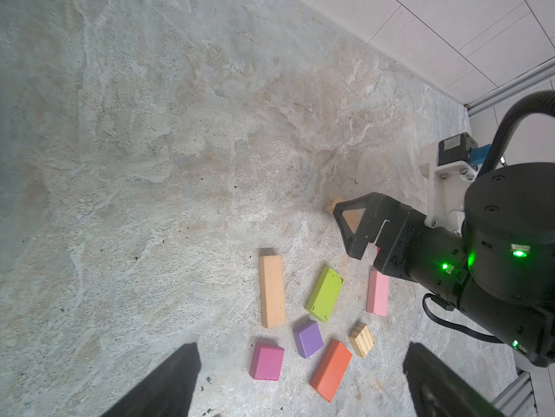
Which is safer from a crop that removes the bottom part of the photo, the pink block @ [378, 288] or the magenta cube @ [268, 354]?
Answer: the pink block
If the arm must grab whichever item is horizontally nearer the left edge of the image, which does it take, the magenta cube @ [268, 354] or the pink block @ [378, 288]?
Answer: the magenta cube
If I put my fingers on the right side of the magenta cube @ [268, 354], from the camera's view, are they between the magenta cube @ [268, 354] and the pink block @ [378, 288]?
Answer: yes
